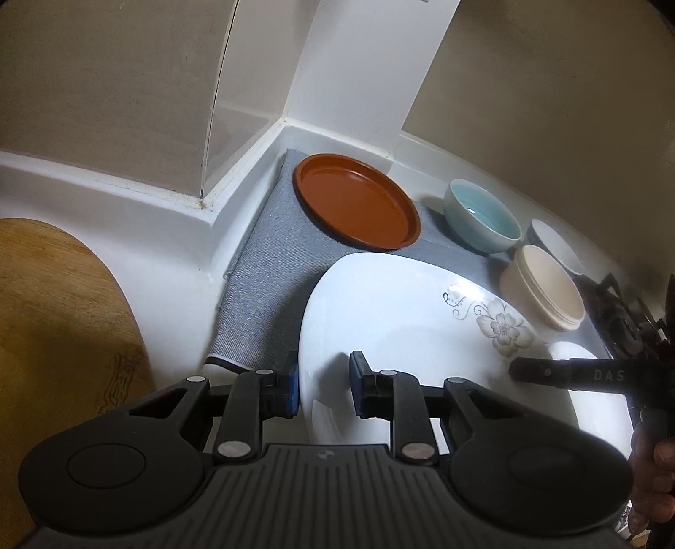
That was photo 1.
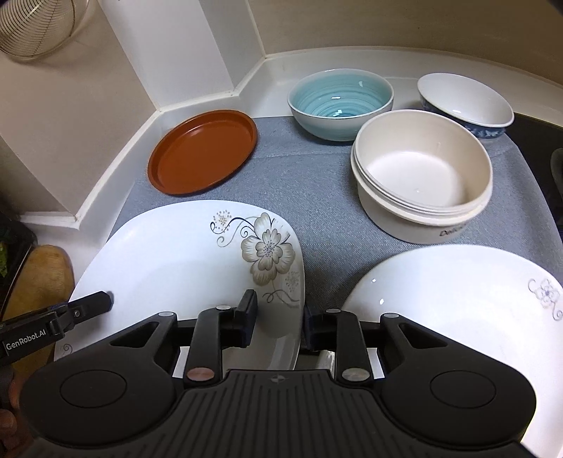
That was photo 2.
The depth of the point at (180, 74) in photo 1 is 13 centimeters.
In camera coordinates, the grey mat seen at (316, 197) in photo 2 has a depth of 25 centimeters.
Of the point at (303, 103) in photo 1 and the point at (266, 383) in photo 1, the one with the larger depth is the point at (303, 103) in photo 1.
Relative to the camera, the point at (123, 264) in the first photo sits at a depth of 20 centimeters.
